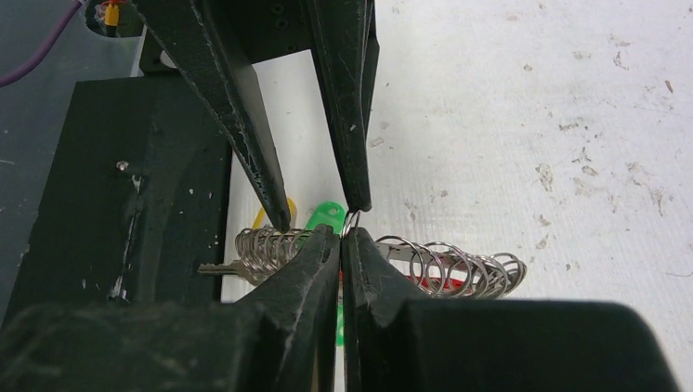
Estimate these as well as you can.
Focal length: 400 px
**So how far away from us is point (330, 114) in this picture in cm? Number only.**
12.6

**Please report the distance between the lens and point (624, 272). Use cm. Number only.**
25.4

**Tell me how far into the scene point (108, 187) sits, measured from the camera. Use cm. Number only.**
29.3

**Need depth of point (623, 35) from the camera. Use cm. Number only.**
33.9

**How far does the camera sit from point (688, 224) in cm? Number only.**
26.6

